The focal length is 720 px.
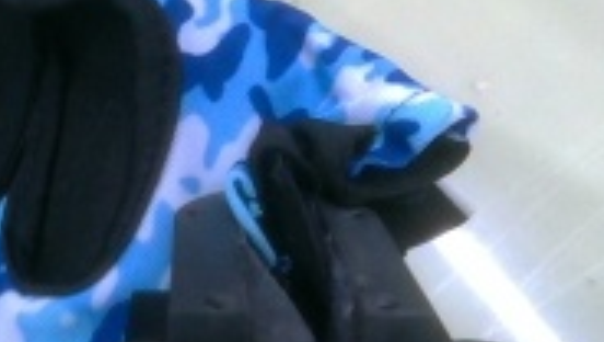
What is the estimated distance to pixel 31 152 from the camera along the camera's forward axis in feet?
0.323

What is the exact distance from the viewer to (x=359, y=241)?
87 millimetres

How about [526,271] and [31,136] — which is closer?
[31,136]

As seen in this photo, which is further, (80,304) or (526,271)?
(526,271)

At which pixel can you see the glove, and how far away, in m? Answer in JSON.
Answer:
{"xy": [231, 57], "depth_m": 0.094}

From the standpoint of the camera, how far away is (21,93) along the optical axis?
0.330 ft

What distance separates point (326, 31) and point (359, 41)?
114mm

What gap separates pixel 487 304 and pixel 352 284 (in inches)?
3.88

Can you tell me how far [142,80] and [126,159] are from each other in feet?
0.034

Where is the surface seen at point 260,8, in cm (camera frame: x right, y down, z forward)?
(-0.6, -2.1, 9.6)

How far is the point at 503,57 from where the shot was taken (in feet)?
0.654

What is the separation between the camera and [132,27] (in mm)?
89

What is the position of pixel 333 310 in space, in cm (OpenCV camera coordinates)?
(0.3, 1.5, 7.8)

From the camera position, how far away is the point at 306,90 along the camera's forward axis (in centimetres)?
9.6

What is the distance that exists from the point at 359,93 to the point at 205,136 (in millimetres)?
21

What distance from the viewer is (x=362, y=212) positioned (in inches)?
3.68

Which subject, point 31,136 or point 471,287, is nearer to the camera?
point 31,136

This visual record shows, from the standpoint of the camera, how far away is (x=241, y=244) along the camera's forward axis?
3.40 inches
